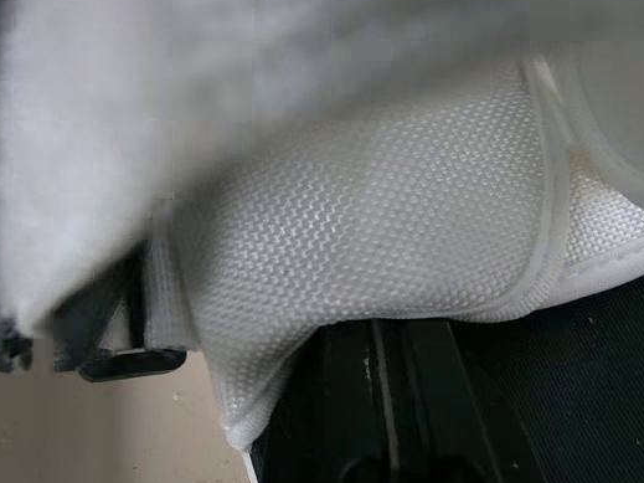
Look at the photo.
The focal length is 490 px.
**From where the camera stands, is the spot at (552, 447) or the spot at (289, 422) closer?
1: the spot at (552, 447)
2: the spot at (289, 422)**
2

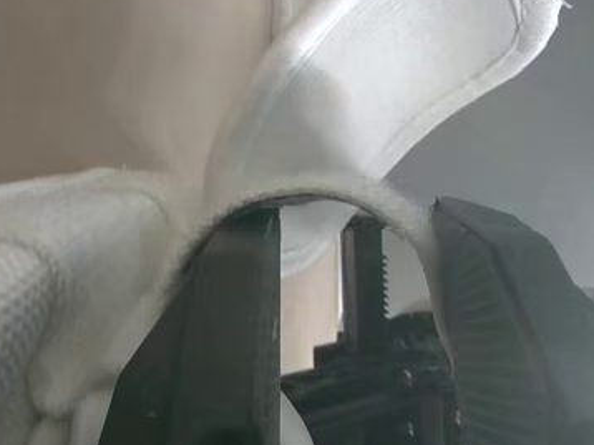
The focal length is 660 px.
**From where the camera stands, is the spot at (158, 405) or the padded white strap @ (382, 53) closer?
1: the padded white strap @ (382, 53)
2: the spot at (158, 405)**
2

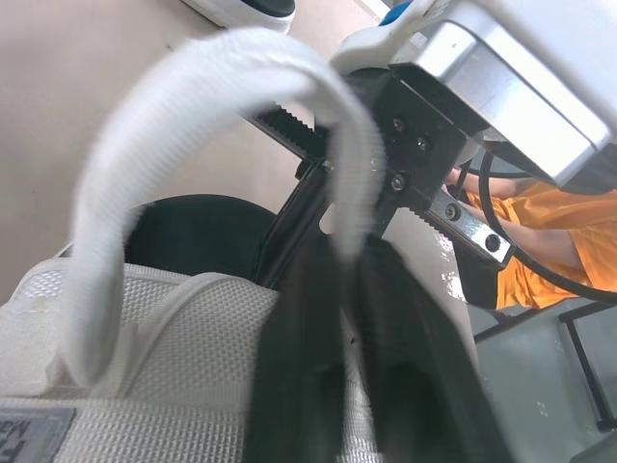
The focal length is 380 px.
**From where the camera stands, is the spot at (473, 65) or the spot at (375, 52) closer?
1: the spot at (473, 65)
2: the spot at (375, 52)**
1

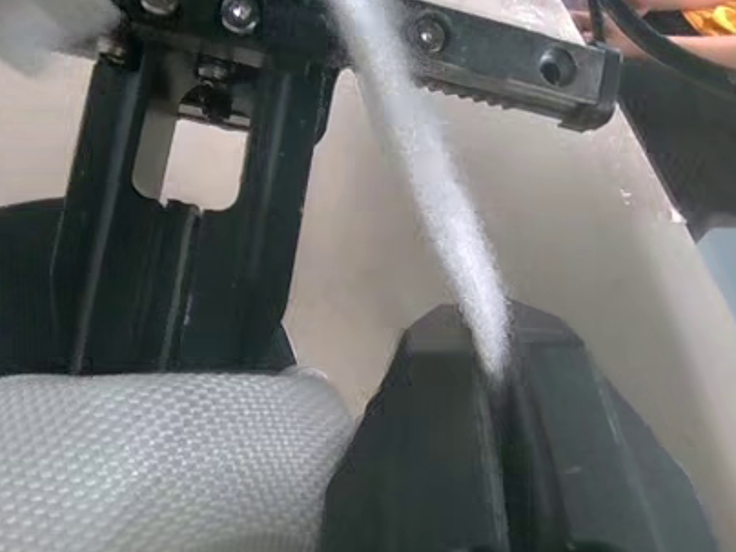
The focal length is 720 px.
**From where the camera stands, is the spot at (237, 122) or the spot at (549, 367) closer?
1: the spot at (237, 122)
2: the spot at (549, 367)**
2

